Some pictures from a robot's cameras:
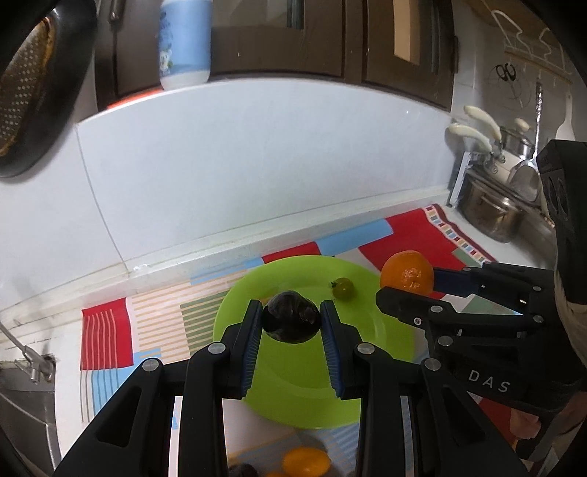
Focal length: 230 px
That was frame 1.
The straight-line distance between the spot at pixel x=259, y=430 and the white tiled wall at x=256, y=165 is 0.28 m.
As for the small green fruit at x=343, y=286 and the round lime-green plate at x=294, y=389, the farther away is the small green fruit.
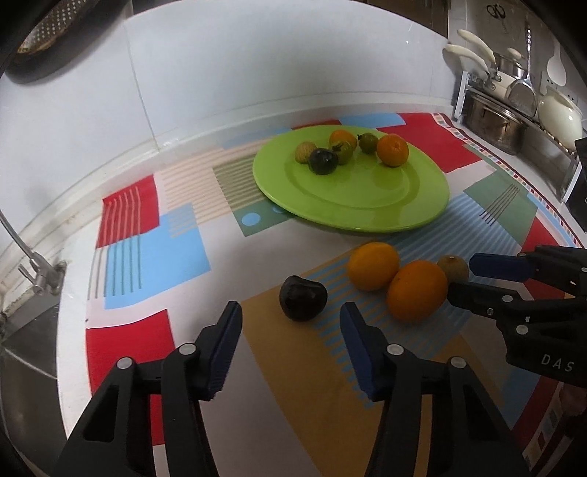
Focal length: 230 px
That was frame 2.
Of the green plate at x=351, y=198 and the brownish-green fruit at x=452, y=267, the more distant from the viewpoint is the green plate.
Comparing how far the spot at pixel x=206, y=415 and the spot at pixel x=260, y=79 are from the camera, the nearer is the spot at pixel x=206, y=415.
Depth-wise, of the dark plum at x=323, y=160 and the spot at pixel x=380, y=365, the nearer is the spot at pixel x=380, y=365.
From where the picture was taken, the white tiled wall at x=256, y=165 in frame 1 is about 0.25 m away.
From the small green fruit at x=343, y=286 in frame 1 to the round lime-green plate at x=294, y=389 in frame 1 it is 0.13 m.
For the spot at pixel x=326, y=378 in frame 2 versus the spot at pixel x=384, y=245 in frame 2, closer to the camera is the spot at pixel x=326, y=378 in frame 2.
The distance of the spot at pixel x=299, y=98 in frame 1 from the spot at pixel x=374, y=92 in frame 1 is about 0.13 m.
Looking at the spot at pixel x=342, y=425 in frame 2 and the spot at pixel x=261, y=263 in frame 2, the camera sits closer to the spot at pixel x=342, y=425 in frame 2.
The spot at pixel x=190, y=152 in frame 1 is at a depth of 0.21 m.
